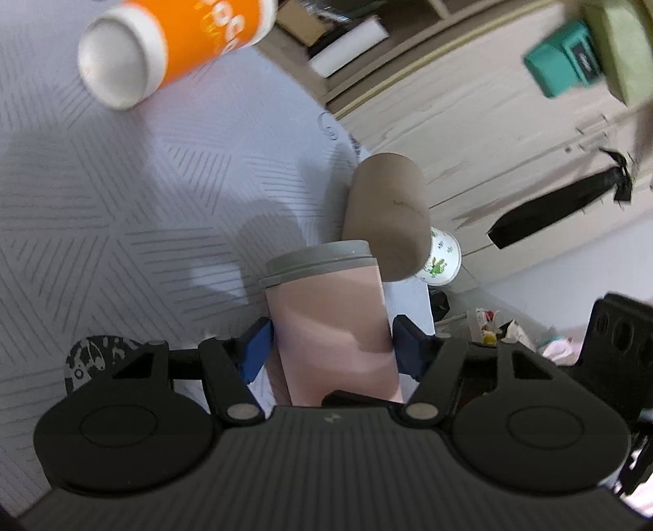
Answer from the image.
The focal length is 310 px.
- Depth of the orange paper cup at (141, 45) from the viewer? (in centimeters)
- Around 9.6cm
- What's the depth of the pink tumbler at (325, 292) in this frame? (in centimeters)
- Around 13.2cm
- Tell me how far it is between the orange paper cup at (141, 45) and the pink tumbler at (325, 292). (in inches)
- Around 5.8in
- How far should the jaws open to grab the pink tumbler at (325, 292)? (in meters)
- Around 0.055m
